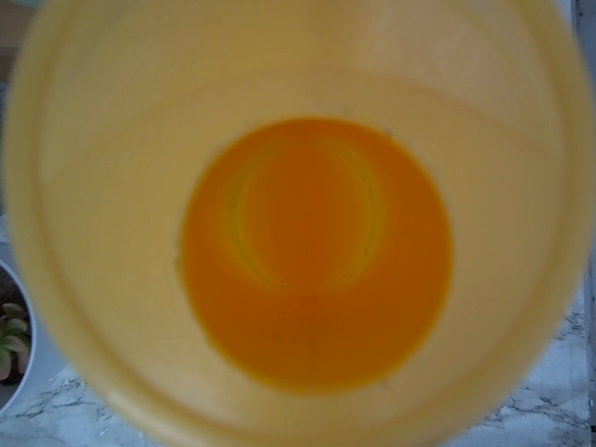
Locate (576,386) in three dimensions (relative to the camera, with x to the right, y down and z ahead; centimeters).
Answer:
(35.9, 19.5, 31.0)

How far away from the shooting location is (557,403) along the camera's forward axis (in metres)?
0.308

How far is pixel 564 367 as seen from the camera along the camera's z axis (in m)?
0.311

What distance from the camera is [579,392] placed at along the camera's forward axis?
310mm

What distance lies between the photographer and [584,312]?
31.6cm

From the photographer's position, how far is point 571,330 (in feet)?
1.030

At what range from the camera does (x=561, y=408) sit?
30.8 centimetres

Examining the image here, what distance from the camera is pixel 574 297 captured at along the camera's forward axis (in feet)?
1.037

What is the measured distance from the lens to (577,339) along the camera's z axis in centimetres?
31.4

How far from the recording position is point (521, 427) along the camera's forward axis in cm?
30.5
